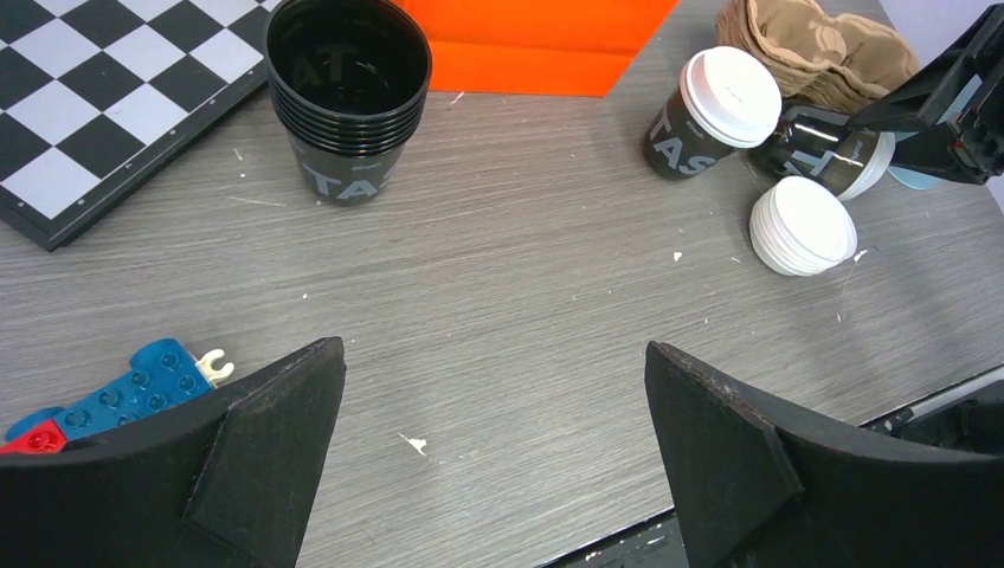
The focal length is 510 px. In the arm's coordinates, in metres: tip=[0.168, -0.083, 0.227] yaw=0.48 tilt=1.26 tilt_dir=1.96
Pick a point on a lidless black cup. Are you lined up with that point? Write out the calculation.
Lidless black cup: pixel (346, 46)
Spot straight below the gripper: (401, 427)
Gap right in the image ≈ -0.063 m
Gap up in the image ≈ 0.219 m
Image right, in the arm's axes = (cos(yaw), sin(yaw)) = (cos(0.48), sin(0.48)) = (0.887, 0.462)
Image up, in the arm's axes = (-sin(yaw), cos(yaw)) = (-0.462, 0.887)
Move = gap right · image right + gap up · image up = -0.063 · (0.887, 0.462) + 0.219 · (-0.462, 0.887) = (-0.157, 0.165) m
New position = tip + move = (0.168, -0.083) + (-0.157, 0.165) = (0.011, 0.082) m
Length of the move = √((-0.157)² + 0.165²) = 0.228 m
Lined up (within 0.02 m)? 0.228 ≥ 0.02, so no
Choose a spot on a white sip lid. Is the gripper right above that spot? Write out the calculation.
White sip lid: pixel (729, 91)
Spot straight below the gripper: (401, 427)
Gap right in the image ≈ 0.225 m
Gap up in the image ≈ 0.254 m
Image right, in the arm's axes = (cos(yaw), sin(yaw)) = (cos(0.48), sin(0.48)) = (0.887, 0.462)
Image up, in the arm's axes = (-sin(yaw), cos(yaw)) = (-0.462, 0.887)
Move = gap right · image right + gap up · image up = 0.225 · (0.887, 0.462) + 0.254 · (-0.462, 0.887) = (0.082, 0.329) m
New position = tip + move = (0.168, -0.083) + (0.082, 0.329) = (0.250, 0.246) m
Length of the move = √(0.082² + 0.329²) = 0.339 m
Lined up (within 0.02 m)? 0.339 ≥ 0.02, so no
